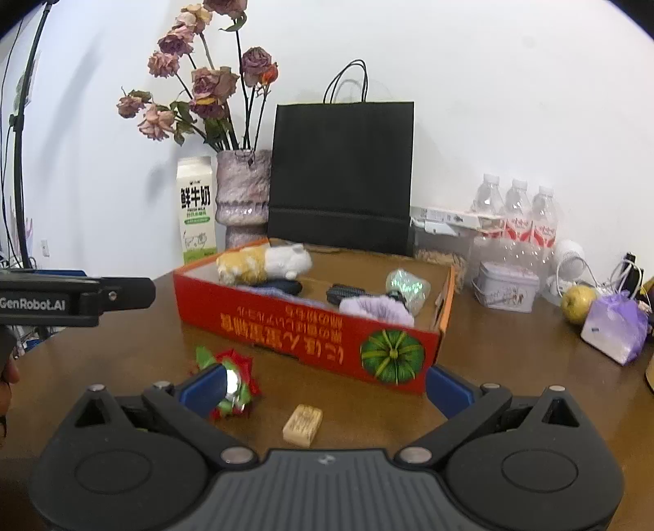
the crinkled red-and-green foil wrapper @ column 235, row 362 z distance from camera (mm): 244
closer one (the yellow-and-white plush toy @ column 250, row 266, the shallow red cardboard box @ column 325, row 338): shallow red cardboard box
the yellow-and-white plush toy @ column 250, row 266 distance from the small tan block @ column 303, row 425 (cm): 24.6
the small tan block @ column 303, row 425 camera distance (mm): 217
